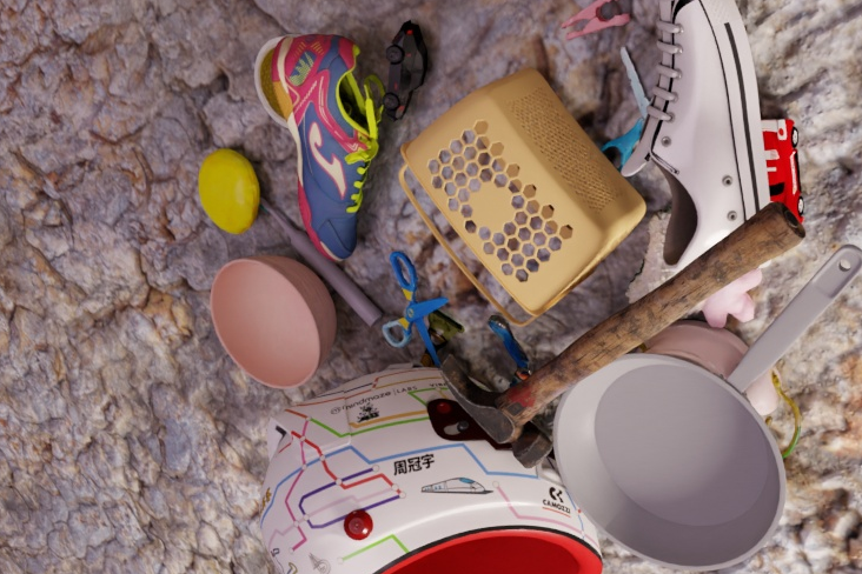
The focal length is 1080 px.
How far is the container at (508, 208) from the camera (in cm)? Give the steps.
Endpoints: (449, 108), (587, 275)
Actual span ~ 18.5 cm
Span in the image = sqrt((587 - 449)**2 + (275 - 108)**2) = 217 px
Depth = focal length * actual span / span in the image = 1080 * 18.5 / 217 = 92.1 cm
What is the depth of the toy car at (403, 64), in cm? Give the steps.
Endpoints: (408, 19), (402, 117)
Actual span ~ 9.0 cm
Span in the image = sqrt((408 - 402)**2 + (117 - 19)**2) = 98 px
Depth = focal length * actual span / span in the image = 1080 * 9.0 / 98 = 99.2 cm
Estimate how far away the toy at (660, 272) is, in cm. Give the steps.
Endpoints: (635, 276), (755, 315)
Actual span ~ 10.5 cm
Span in the image = sqrt((755 - 635)**2 + (315 - 276)**2) = 126 px
Depth = focal length * actual span / span in the image = 1080 * 10.5 / 126 = 90.0 cm
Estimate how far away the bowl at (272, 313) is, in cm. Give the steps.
Endpoints: (273, 255), (273, 388)
Actual span ~ 14.4 cm
Span in the image = 388 - 255 = 133 px
Depth = focal length * actual span / span in the image = 1080 * 14.4 / 133 = 116.9 cm
